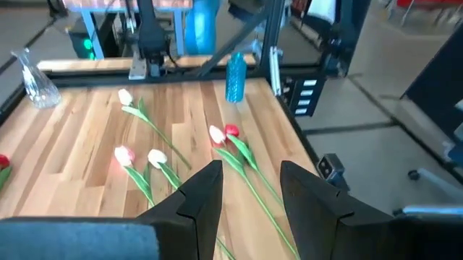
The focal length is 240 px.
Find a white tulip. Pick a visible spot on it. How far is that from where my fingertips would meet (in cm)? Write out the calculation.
Where the fingertips would meet: at (254, 172), depth ~ 11.0 cm
White tulip: at (126, 98), depth ~ 64.4 cm
Ahead = object depth - fingertip depth = 64.4 - 11.0 = 53.4 cm
Right of the fingertips ~ -30.4 cm
Down from the fingertips ~ -11.1 cm
Total distance = sqrt(ahead**2 + right**2 + down**2) = sqrt(53.4**2 + (-30.4)**2 + (-11.1)**2) = 62.4 cm
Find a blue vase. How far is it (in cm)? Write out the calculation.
Position in the image: (236, 67)
Opposite edges: (234, 102), (237, 53)
Apparent size = sqrt((237 - 234)**2 + (102 - 53)**2) = 49 px
True size ~ 13.9 cm
Depth = focal length * true size / apparent size = 240 * 13.9 / 49 = 68.1 cm
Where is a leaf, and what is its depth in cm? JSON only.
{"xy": [234, 162], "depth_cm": 51.0}
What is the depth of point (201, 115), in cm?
64.2
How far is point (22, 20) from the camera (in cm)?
327.9
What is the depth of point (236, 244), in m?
0.394
